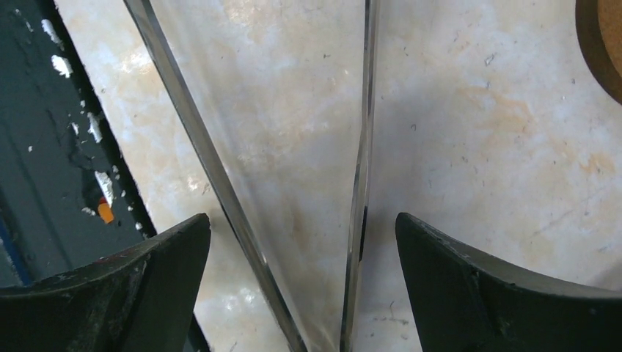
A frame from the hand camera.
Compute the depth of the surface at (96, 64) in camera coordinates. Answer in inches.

5.9in or so.

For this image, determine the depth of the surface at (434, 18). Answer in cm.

Depth: 14.5cm.

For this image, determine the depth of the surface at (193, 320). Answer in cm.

I'd say 15.8cm.

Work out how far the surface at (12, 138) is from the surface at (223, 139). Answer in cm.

Close to 10.1cm.

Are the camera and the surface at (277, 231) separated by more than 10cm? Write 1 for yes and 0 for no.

1

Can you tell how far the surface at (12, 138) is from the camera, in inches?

That's 5.9in.

